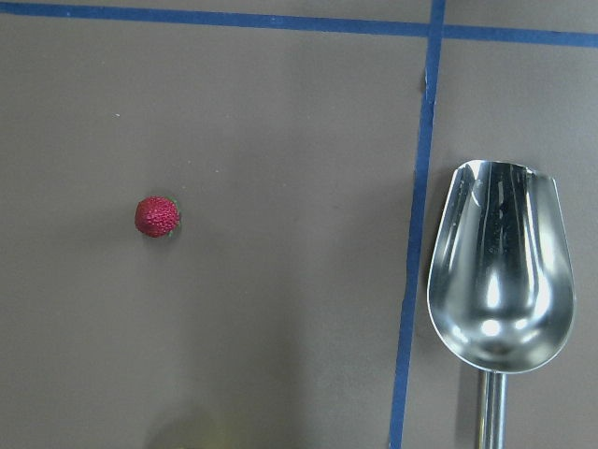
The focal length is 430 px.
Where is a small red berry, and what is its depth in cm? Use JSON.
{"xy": [156, 214], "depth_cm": 32.2}
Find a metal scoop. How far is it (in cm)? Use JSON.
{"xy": [501, 298], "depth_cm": 30.6}
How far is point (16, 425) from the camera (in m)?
0.36
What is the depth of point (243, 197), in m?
0.34
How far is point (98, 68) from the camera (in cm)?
34.0
